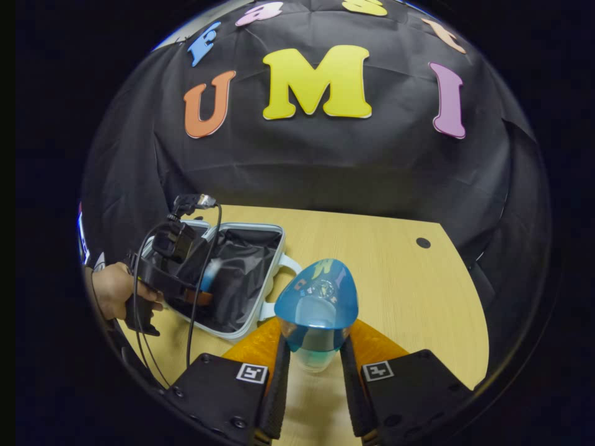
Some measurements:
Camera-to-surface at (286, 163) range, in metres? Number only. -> 0.673
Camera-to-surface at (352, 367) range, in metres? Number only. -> 0.067
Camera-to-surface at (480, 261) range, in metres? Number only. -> 0.702
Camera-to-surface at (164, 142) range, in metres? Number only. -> 0.762
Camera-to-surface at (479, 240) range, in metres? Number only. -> 0.651
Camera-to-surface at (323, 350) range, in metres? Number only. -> 0.085
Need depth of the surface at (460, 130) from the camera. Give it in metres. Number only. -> 0.424
